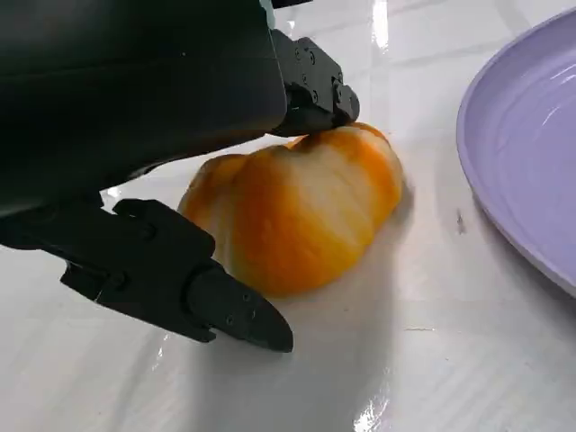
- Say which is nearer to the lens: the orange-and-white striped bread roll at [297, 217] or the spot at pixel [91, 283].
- the spot at pixel [91, 283]
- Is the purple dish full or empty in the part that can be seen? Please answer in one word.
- Empty
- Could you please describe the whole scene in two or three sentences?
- A dark robotic gripper reaches in from the left, with its two fingers on either side of a golden-orange and cream item that looks like a bread roll. The item rests on a glossy white surface. Part of a round, light purple dish is visible at the right edge.
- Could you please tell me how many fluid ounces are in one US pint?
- 16 US fluid ounces
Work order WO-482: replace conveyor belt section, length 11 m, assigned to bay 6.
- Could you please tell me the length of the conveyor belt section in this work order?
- The conveyor belt section is 11 m long.
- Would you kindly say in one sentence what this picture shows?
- The picture shows a black robotic gripper around an orange and cream bread-like roll on a shiny white surface, next to a light purple dish.
